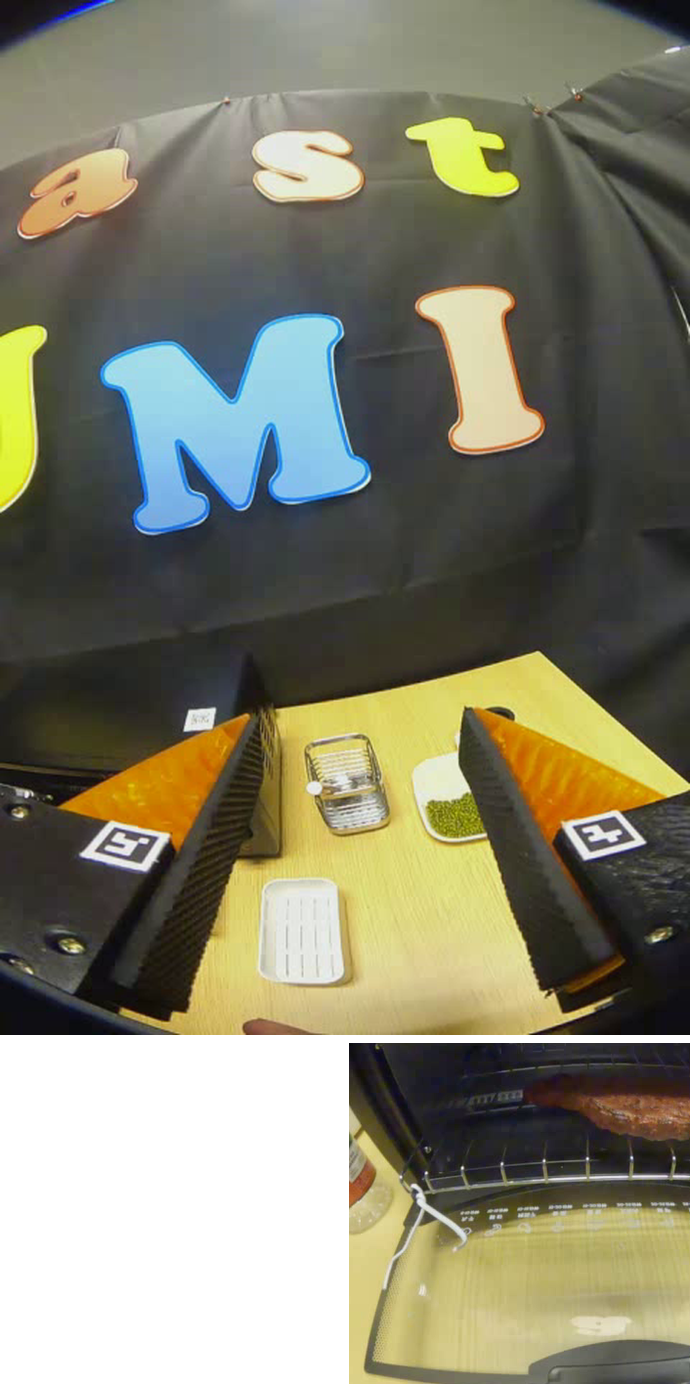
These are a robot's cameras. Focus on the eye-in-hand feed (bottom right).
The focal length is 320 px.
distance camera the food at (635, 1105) 17.4 centimeters
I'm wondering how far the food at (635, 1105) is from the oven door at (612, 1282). 12.5 centimeters
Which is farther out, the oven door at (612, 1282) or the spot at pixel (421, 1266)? the spot at pixel (421, 1266)
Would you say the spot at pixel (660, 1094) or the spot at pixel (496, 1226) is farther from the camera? the spot at pixel (496, 1226)
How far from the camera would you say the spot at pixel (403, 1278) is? 21.9 centimeters
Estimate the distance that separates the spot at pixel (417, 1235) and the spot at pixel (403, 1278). 3.9 centimeters
